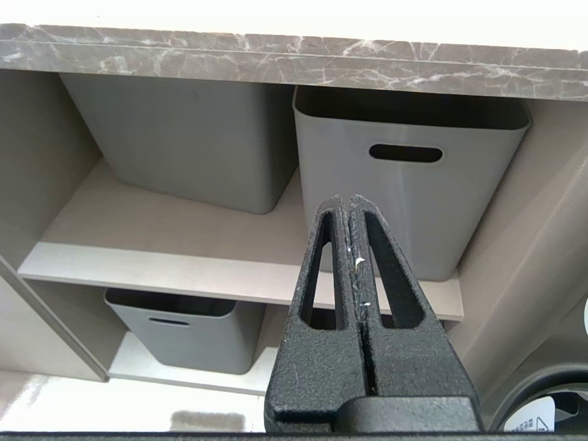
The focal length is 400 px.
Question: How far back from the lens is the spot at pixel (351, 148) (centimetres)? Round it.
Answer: Depth: 45 centimetres.

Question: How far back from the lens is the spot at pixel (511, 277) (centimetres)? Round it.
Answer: Depth: 44 centimetres.

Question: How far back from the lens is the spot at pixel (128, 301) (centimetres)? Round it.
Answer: Depth: 79 centimetres.

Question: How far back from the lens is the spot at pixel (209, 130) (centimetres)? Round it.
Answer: Depth: 62 centimetres.

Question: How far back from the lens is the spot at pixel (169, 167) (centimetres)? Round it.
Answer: Depth: 72 centimetres.

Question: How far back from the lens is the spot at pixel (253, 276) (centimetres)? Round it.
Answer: Depth: 66 centimetres.

